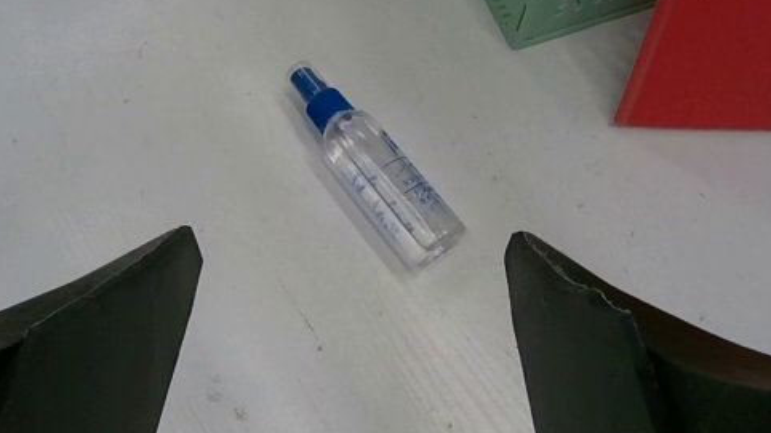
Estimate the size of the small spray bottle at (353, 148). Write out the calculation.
True span ~ 13.1 cm
Edges: (290, 72), (440, 252)
Span in the image = sqrt((440 - 290)**2 + (252 - 72)**2) = 234 px
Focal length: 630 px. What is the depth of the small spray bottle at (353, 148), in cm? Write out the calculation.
Depth = focal length * true span / span in the image = 630 * 13.1 / 234 = 35.3 cm
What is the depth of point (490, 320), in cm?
31.7
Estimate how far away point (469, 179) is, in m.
0.348
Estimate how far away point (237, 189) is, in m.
0.345
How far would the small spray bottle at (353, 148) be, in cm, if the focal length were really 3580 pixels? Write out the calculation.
Depth = focal length * true span / span in the image = 3580 * 13.1 / 234 = 200.4 cm
